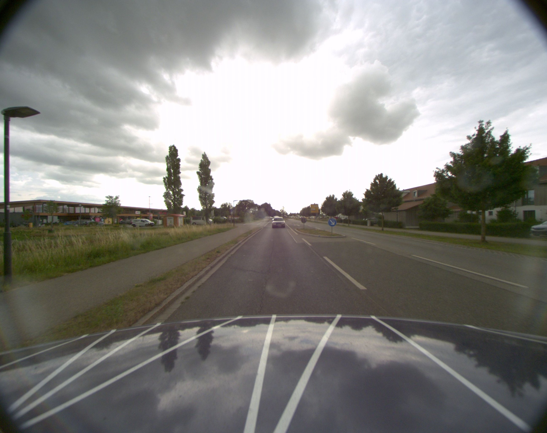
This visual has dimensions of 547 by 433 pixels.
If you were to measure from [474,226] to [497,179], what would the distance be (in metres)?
9.12

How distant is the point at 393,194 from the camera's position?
22.4m

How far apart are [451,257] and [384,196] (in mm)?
17985

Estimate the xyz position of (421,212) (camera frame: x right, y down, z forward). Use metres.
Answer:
(21.60, -0.89, 28.22)

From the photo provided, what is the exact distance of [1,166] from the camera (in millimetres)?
4385

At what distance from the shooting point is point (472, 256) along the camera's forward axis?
7.47 metres

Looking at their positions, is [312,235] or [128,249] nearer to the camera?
[128,249]

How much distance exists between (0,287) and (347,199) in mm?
36603

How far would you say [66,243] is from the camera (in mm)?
14276

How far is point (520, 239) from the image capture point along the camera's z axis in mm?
14391

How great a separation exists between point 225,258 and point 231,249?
1.84 m

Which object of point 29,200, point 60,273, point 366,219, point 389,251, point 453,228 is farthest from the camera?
point 29,200

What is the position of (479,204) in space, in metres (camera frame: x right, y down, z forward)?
(12.40, -0.86, 11.61)

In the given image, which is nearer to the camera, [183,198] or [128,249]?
[128,249]

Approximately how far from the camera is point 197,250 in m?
9.82

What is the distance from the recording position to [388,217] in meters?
34.6

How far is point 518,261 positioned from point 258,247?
10.2 m

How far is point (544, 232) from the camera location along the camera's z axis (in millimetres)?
15334

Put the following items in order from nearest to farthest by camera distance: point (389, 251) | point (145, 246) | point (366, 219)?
point (389, 251)
point (145, 246)
point (366, 219)

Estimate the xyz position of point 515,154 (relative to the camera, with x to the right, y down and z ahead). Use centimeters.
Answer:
(1378, -365, 1098)

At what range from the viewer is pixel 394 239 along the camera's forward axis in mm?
12806

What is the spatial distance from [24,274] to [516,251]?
20.0 metres

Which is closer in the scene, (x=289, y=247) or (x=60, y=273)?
(x=60, y=273)
